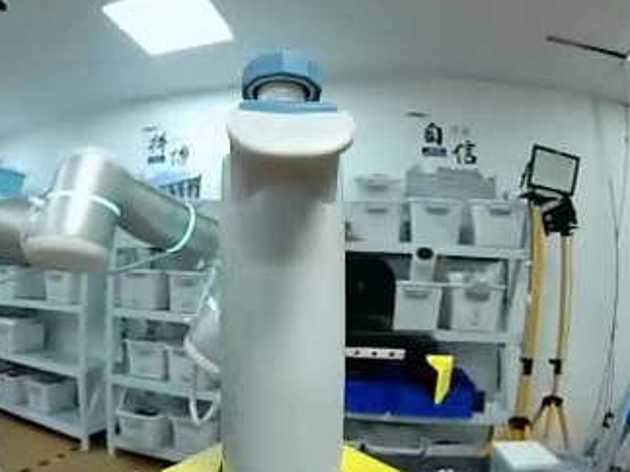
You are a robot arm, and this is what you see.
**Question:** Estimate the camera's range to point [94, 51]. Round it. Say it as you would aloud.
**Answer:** Eight feet

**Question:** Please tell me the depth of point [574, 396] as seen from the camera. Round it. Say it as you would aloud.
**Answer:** Seven feet

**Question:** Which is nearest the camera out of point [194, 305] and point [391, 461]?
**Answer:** Point [391, 461]

